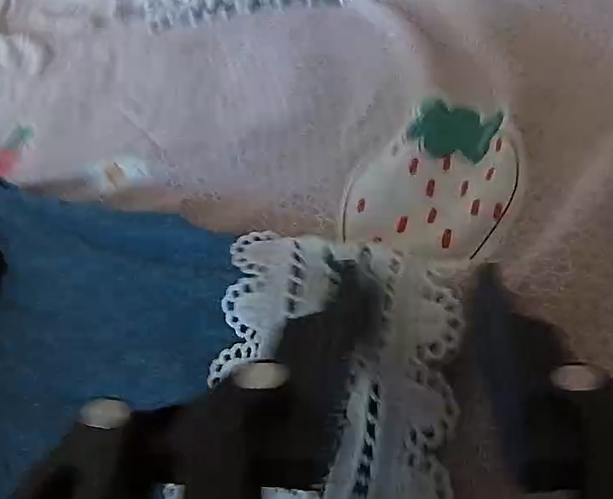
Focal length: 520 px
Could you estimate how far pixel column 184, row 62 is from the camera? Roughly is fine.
0.27 meters
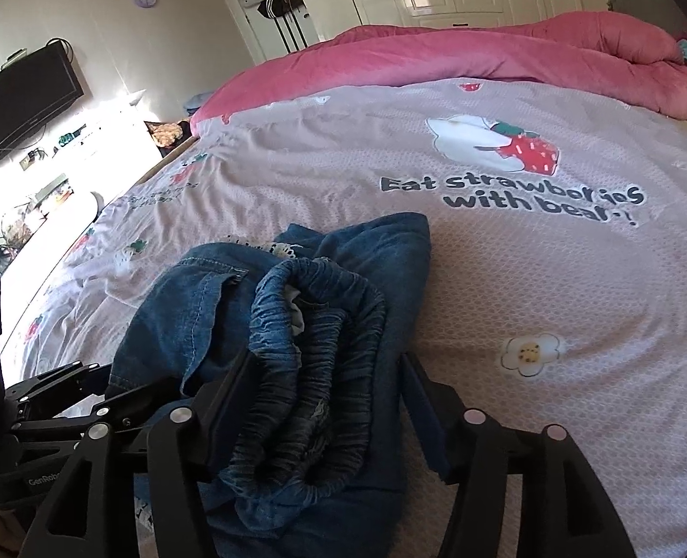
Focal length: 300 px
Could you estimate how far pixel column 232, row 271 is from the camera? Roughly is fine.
0.16 meters
